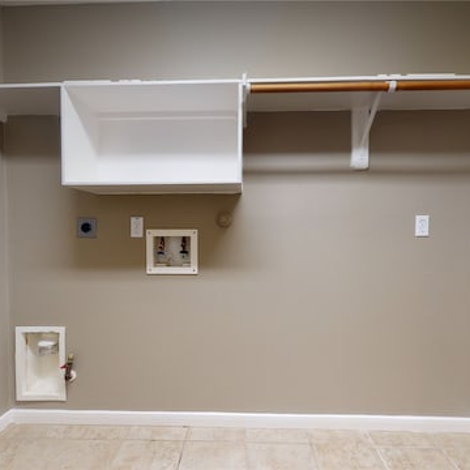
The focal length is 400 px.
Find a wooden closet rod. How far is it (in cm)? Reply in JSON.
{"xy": [404, 84], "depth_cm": 161.6}
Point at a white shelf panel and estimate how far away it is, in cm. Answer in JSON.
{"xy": [214, 116], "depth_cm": 190.7}
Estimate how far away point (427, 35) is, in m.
1.914
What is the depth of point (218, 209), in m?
1.976
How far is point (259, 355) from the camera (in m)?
2.006
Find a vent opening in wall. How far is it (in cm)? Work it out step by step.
Pixel: (39, 363)
Endpoints: (38, 327), (41, 400)
Size in the image = sqrt((41 - 38)^2 + (400 - 327)^2) = 73 px
True size ≈ 38.0 cm
Depth = focal length * true size / size in the image = 400 * 38.0 / 73 = 208.2 cm
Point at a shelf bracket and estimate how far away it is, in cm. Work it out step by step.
Pixel: (362, 131)
Endpoints: (355, 169), (375, 93)
Size in the image = sqrt((375 - 355)^2 + (169 - 93)^2) = 79 px
True size ≈ 37.5 cm
Depth = focal length * true size / size in the image = 400 * 37.5 / 79 = 189.9 cm
